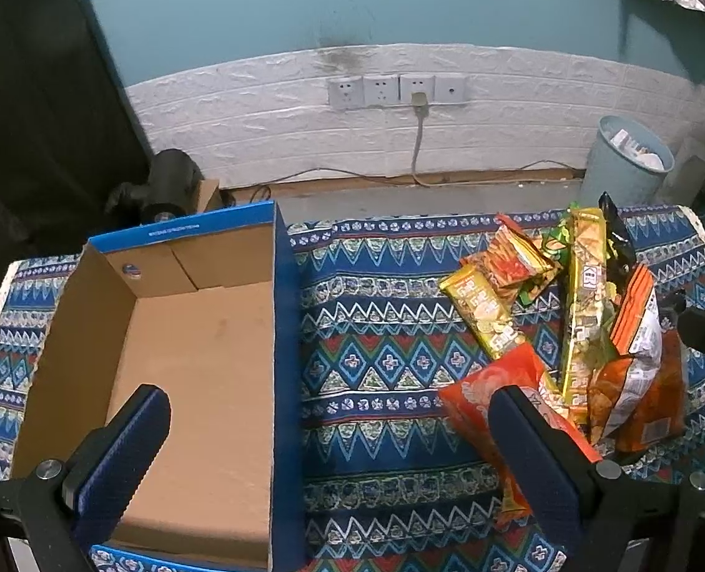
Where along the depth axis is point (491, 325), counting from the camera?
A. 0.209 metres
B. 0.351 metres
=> B
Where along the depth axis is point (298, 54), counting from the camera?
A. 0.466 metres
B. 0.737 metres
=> B
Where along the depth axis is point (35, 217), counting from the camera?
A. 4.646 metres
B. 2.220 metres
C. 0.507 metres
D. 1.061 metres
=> C
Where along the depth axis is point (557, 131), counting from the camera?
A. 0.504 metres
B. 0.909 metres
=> B
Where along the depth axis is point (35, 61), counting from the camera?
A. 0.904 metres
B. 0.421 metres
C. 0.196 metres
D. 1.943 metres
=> B
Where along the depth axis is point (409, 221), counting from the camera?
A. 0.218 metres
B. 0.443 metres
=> B
